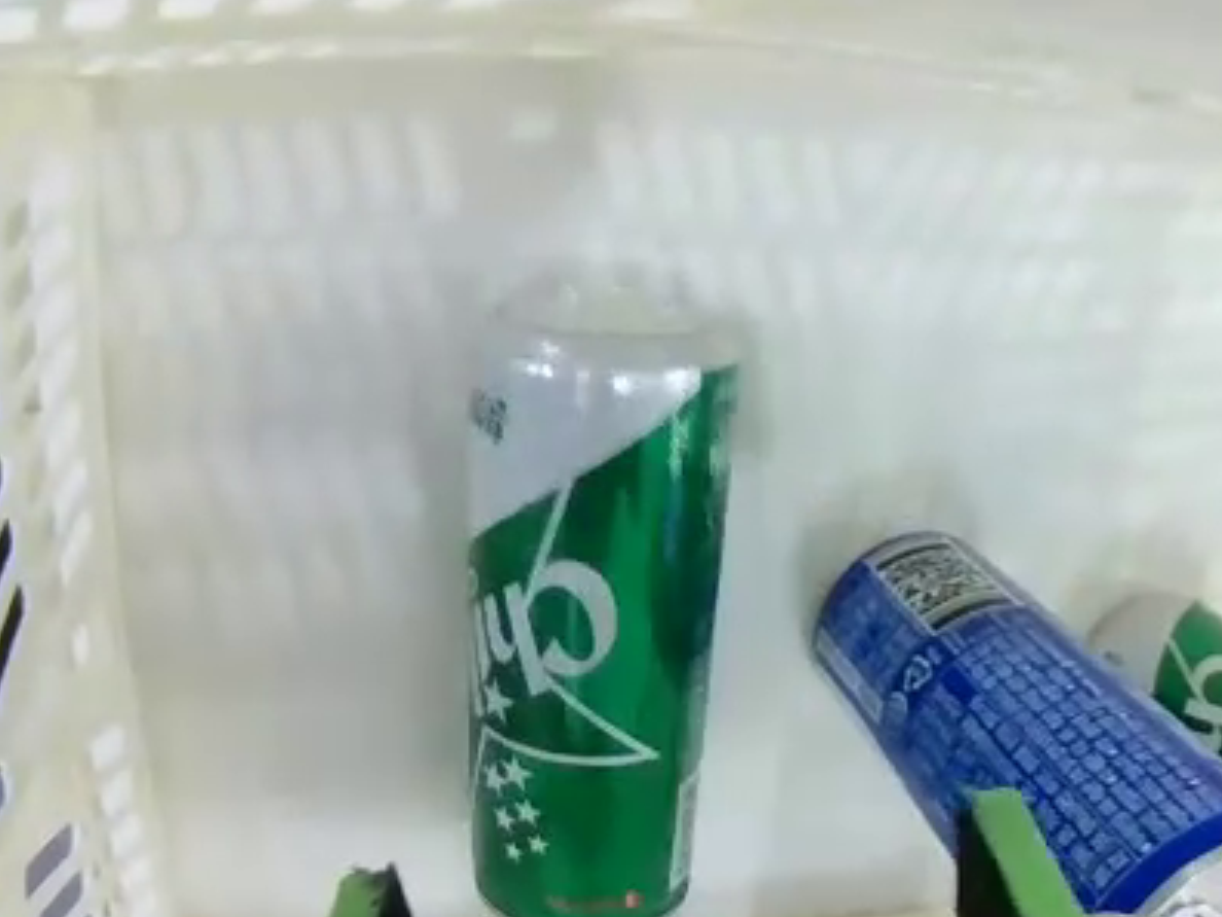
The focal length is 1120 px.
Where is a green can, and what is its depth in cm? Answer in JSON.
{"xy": [606, 384], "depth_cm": 20.2}
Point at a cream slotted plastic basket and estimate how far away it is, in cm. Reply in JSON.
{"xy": [112, 174], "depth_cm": 20.1}
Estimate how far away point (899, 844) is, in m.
0.316
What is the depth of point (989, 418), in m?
0.269
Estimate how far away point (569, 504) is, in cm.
21.0
